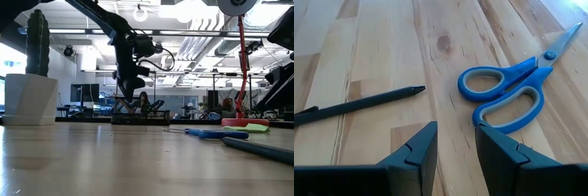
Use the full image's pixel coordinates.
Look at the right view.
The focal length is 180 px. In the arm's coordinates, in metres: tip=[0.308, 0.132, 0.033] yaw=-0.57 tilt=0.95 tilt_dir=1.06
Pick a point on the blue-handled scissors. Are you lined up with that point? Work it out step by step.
Blue-handled scissors: pixel (509, 98)
Spot straight below the gripper: (459, 151)
Error right in the image ~ 0.048 m
Error up in the image ~ 0.045 m
Image right, in the arm's axes = (cos(yaw), sin(yaw)) = (cos(-0.57), sin(-0.57)) = (0.842, -0.540)
Image up, in the arm's axes = (-sin(yaw), cos(yaw)) = (0.540, 0.842)
Move = error right * image right + error up * image up = 0.048 * (0.842, -0.540) + 0.045 * (0.540, 0.842) = (0.065, 0.012) m
New position = tip + move = (0.308, 0.132) + (0.065, 0.012) = (0.373, 0.144) m
Length of the move = sqrt(0.065**2 + 0.012**2) = 0.066 m
Lined up (within 0.02 m)? 0.066 >= 0.02, so no
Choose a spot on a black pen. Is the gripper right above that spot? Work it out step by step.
Black pen: pixel (351, 106)
Spot straight below the gripper: (459, 151)
Error right in the image ~ -0.101 m
Error up in the image ~ 0.043 m
Image right, in the arm's axes = (cos(yaw), sin(yaw)) = (cos(-0.57), sin(-0.57)) = (0.842, -0.540)
Image up, in the arm's axes = (-sin(yaw), cos(yaw)) = (0.540, 0.842)
Move = error right * image right + error up * image up = -0.101 * (0.842, -0.540) + 0.043 * (0.540, 0.842) = (-0.062, 0.091) m
New position = tip + move = (0.308, 0.132) + (-0.062, 0.091) = (0.246, 0.223) m
Length of the move = sqrt((-0.062)**2 + 0.091**2) = 0.110 m
Lined up (within 0.02 m)? 0.110 >= 0.02, so no
